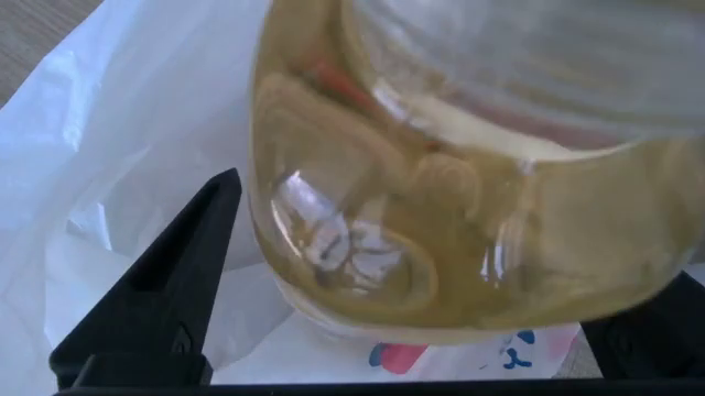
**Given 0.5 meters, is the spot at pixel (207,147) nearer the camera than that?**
yes

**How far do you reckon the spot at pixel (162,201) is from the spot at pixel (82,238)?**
0.044 meters

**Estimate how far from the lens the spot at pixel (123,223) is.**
0.187 meters

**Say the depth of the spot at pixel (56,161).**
0.205 meters

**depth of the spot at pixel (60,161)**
0.204 meters

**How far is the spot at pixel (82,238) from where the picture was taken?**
0.185 meters

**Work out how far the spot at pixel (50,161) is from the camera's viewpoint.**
0.206 meters

